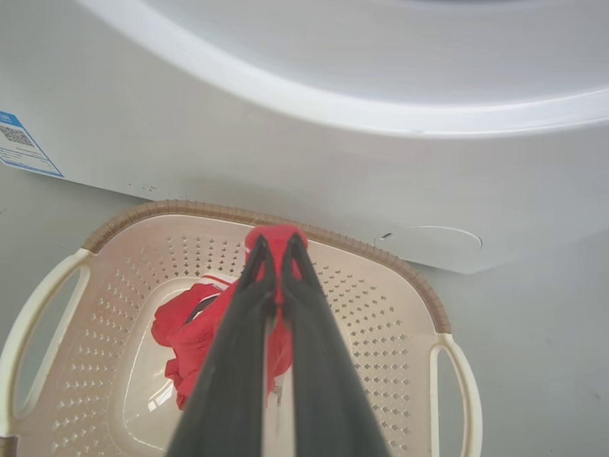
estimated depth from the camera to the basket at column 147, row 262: 300 mm
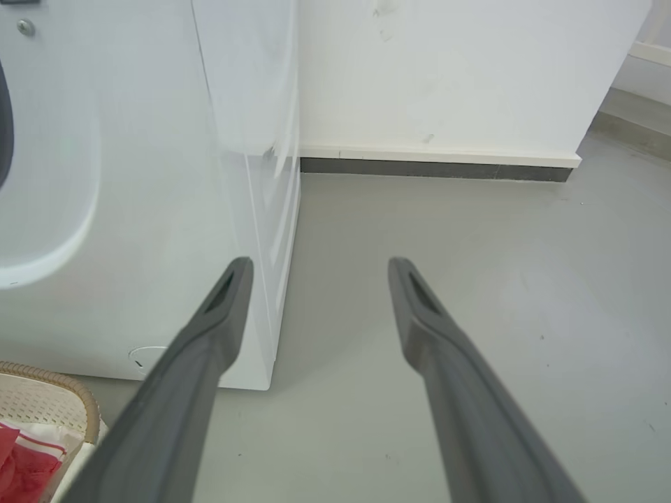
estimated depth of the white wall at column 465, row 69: 722 mm
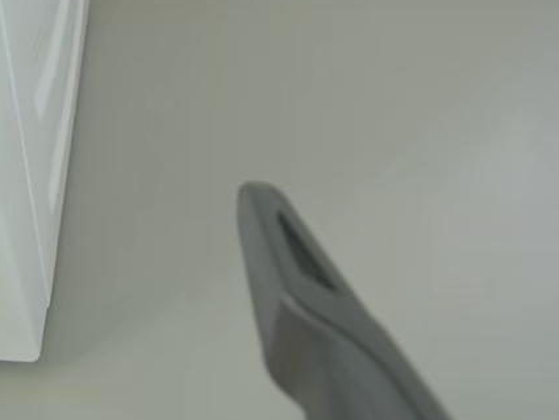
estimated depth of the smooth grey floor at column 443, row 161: 664 mm
